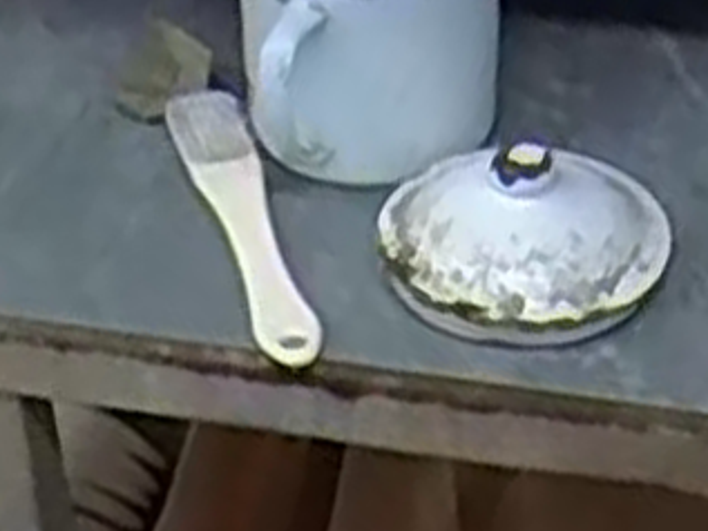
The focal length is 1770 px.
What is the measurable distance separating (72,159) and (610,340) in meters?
0.238

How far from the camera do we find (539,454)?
60.9 cm

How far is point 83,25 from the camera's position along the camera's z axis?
796 millimetres

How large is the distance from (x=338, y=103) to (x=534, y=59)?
119 millimetres

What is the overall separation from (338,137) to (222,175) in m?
0.048

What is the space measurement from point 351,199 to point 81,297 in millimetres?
114

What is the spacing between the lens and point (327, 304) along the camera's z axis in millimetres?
635

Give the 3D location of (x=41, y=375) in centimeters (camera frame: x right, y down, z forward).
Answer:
(-11.5, 4.1, 64.7)

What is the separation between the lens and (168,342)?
622 mm

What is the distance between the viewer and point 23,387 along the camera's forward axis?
0.655 meters

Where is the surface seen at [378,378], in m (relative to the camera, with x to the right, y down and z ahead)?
(0.008, 0.039, 0.607)

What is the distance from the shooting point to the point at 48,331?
0.633 m

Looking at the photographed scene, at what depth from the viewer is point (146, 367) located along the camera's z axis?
63.0cm

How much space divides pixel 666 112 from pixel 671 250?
0.328ft

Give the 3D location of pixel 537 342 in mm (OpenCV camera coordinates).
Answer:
(62, 26, 602)

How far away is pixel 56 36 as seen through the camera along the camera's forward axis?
789 millimetres

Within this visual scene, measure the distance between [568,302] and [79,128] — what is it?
9.24 inches

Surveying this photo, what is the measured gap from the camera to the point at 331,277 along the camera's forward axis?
64.7 cm
